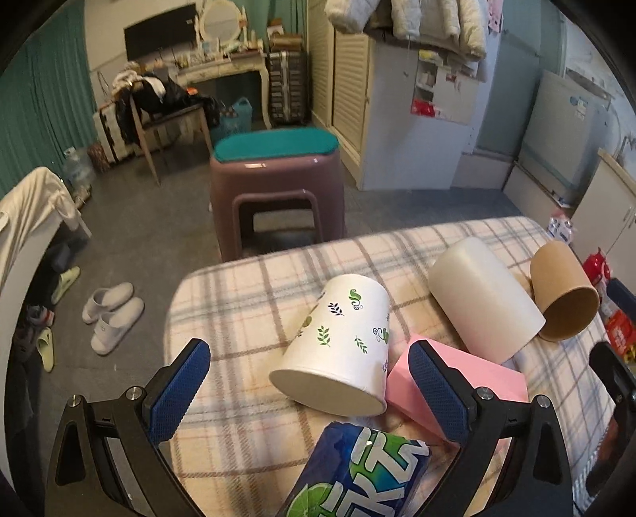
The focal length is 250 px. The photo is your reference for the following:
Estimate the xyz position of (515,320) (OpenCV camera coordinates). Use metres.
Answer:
(0.145, 0.034, 0.124)

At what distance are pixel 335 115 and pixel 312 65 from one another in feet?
2.17

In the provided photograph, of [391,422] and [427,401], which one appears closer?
[427,401]

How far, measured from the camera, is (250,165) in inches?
19.09

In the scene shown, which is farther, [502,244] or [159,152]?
[159,152]

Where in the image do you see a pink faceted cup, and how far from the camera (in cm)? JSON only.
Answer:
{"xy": [491, 379], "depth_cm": 10.7}

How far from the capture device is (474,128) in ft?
3.17

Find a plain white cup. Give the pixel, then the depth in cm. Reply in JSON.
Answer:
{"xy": [481, 298], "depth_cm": 14.6}

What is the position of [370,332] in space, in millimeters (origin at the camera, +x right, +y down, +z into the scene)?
(34, 34, 131)

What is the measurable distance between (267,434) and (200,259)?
2.973 ft

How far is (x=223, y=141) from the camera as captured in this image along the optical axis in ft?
1.81

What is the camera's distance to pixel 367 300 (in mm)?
149

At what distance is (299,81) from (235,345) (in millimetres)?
2110

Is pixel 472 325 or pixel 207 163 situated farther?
pixel 207 163

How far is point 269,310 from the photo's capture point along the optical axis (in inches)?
8.10

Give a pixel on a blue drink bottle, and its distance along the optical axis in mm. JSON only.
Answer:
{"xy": [358, 473], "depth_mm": 81}

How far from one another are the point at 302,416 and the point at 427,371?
104 mm

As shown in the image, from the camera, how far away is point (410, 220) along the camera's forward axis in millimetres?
1079

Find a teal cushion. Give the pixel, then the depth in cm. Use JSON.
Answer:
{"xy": [277, 144], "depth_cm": 52.8}

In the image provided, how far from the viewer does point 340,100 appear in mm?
1302

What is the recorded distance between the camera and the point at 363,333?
0.13 meters

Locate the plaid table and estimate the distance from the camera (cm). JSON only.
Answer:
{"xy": [247, 302], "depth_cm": 21.0}

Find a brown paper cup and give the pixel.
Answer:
(565, 290)
